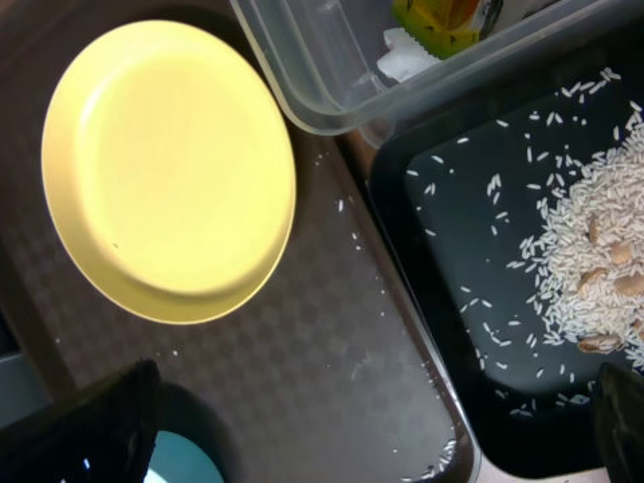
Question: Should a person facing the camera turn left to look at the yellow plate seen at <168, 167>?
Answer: no

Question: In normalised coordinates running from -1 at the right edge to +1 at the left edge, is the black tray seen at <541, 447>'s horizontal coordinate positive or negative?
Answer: negative

